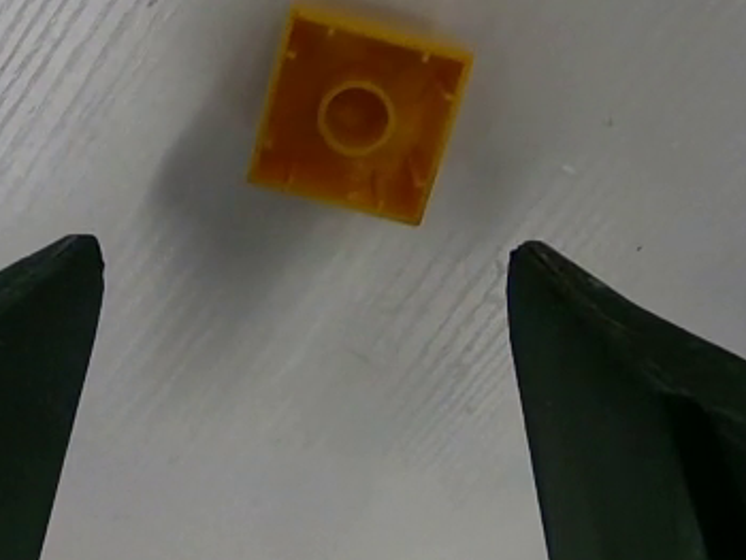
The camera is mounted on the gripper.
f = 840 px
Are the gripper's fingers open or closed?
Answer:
Open, with a gap between them
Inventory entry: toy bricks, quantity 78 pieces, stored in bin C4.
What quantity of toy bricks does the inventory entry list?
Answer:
The entry lists 78 pieces.
Which side of the fingers is the single orange brick at (359, 109) on, and how far over (centimetres)?
Answer:
1.1 to the right
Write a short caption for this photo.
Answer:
An orange toy brick lies on a pale grained surface in front of two dark gripper fingers.
If we only count the gripper's forward direction, how far is the single orange brick at (359, 109) from the fingertips (centimetres)? Number only.
Answer:
1.5
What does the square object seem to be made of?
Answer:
It seems to be made of moulded plastic.
